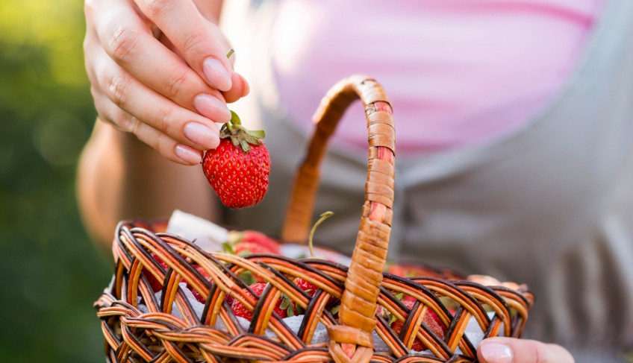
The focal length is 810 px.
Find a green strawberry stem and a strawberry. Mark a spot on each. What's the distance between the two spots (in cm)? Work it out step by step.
Green strawberry stem: at (314, 229), depth ~ 34.9 cm
Strawberry: at (238, 165), depth ~ 35.3 cm
Offset across the image ~ 4.3 cm
Depth offset = 35.3 - 34.9 = 0.4 cm
Distance = sqrt(offset across the image**2 + depth offset**2) = sqrt(4.3**2 + 0.4**2) = 4.3 cm
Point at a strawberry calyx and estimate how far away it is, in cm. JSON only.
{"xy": [241, 134], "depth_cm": 35.9}
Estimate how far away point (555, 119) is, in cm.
52.9
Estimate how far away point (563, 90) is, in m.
0.53
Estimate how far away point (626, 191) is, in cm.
53.5
